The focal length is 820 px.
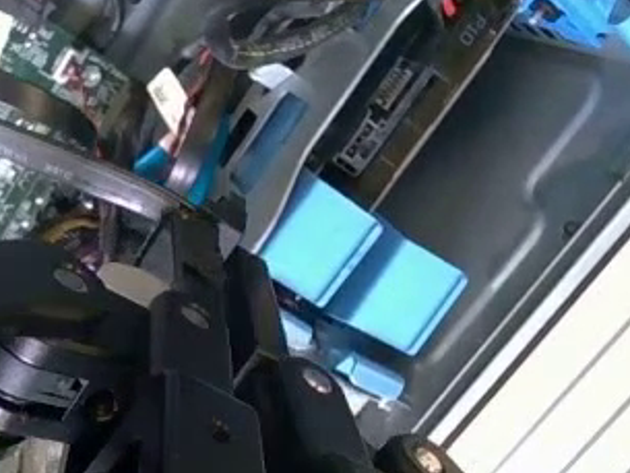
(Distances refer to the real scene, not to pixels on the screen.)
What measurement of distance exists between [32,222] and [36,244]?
8.47 inches

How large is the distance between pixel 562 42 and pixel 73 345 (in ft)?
0.674

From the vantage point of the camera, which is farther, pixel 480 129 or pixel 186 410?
pixel 480 129

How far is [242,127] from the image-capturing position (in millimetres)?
251

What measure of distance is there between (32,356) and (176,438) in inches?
1.01

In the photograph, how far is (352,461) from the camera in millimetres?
99

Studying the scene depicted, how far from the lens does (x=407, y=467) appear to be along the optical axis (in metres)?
0.113

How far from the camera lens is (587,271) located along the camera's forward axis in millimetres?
217

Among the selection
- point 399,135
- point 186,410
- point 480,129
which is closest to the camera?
point 186,410

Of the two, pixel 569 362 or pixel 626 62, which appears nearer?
pixel 626 62

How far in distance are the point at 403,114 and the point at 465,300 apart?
63 mm

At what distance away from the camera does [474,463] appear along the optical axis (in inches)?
17.89

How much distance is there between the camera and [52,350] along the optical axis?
0.323 ft

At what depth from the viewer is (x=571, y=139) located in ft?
0.813

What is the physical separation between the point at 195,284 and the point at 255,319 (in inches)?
0.51

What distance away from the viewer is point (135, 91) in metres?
0.307

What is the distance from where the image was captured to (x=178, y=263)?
13.2 centimetres

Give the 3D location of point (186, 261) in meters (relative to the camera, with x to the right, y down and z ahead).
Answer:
(-0.021, 0.004, 0.133)

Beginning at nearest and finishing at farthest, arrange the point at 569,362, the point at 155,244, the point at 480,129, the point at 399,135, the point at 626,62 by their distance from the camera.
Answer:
the point at 155,244 → the point at 399,135 → the point at 626,62 → the point at 480,129 → the point at 569,362

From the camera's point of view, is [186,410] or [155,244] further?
[155,244]

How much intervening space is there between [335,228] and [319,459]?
0.349 ft

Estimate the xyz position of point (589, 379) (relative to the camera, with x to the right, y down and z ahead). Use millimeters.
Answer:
(144, 77, 457)

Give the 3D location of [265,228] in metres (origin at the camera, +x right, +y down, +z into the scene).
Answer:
(-0.012, -0.002, 0.201)
